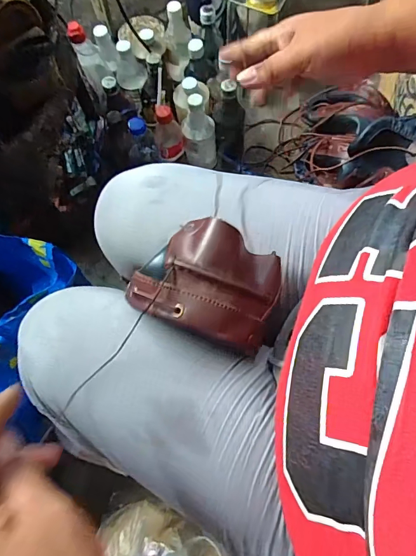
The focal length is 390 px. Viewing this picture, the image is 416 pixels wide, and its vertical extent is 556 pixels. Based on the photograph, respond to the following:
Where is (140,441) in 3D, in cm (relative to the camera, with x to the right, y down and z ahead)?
(-5.1, 12.3, 29.2)

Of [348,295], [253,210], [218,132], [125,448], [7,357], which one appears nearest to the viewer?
[348,295]

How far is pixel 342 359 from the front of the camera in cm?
19.8

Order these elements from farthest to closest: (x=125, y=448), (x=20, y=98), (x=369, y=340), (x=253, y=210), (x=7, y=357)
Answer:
(x=20, y=98)
(x=7, y=357)
(x=253, y=210)
(x=125, y=448)
(x=369, y=340)

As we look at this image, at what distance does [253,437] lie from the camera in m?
0.278

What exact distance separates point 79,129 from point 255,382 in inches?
29.30

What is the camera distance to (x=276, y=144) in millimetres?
914

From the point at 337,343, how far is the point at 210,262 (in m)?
0.110

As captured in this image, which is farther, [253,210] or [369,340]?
[253,210]

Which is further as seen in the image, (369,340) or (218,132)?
(218,132)

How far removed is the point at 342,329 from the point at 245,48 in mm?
305

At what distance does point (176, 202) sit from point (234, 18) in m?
0.624

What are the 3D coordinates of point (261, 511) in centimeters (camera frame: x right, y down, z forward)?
(3.8, 16.4, 27.1)

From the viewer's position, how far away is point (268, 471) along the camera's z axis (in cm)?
27.1

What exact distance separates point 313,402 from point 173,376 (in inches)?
4.80

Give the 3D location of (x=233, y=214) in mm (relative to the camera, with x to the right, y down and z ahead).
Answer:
(23, -57, 352)

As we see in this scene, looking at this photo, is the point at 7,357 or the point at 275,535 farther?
the point at 7,357

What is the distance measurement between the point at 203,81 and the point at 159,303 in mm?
674

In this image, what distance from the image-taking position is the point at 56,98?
60.0cm

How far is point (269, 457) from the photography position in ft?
0.900

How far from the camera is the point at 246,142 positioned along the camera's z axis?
916 millimetres

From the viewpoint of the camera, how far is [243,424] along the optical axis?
0.925 feet

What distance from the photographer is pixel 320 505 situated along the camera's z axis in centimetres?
19.2
